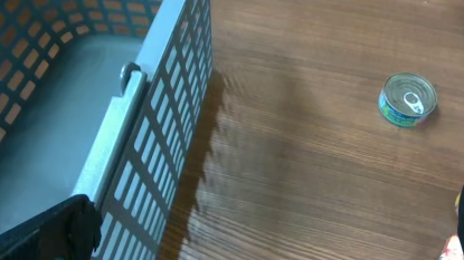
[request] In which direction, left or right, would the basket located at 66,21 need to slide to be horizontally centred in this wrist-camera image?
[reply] right
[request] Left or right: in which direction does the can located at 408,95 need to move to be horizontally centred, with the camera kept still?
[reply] left
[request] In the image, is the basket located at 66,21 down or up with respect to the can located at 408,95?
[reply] up
